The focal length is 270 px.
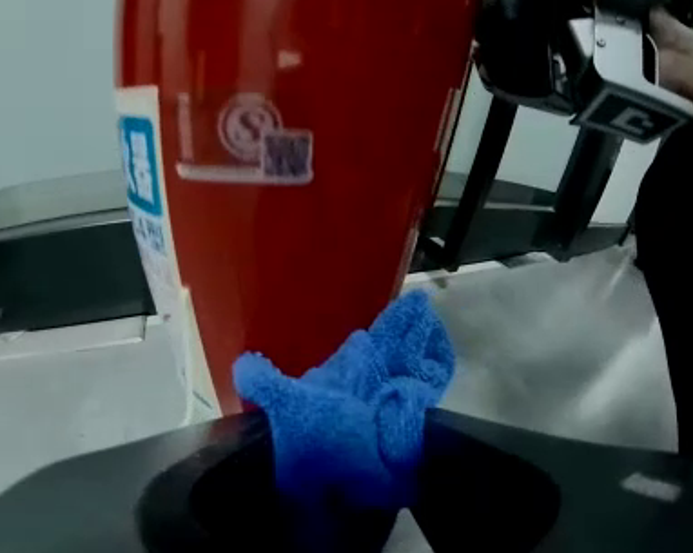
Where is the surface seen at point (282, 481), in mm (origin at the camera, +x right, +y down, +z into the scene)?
(-19, 62, 70)

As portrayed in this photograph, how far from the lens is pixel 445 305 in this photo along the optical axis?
0.55 metres

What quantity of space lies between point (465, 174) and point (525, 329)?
0.36 metres

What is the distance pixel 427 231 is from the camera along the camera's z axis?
1.799ft

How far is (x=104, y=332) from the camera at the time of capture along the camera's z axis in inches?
12.83

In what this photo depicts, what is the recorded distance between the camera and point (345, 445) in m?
0.07

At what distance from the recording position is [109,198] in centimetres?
28.2

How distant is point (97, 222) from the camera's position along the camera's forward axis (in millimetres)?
275

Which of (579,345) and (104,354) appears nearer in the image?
(104,354)

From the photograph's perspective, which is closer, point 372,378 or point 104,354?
point 372,378

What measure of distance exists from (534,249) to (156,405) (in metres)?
1.17

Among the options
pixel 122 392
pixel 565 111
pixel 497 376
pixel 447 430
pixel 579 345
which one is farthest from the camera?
pixel 579 345

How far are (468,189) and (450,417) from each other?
0.49 m

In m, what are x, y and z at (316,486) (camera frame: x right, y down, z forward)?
(-0.009, 0.062, 0.068)

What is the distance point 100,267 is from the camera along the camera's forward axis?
0.30 meters

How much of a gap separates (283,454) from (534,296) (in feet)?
2.62

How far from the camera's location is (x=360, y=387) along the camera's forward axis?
0.260 ft

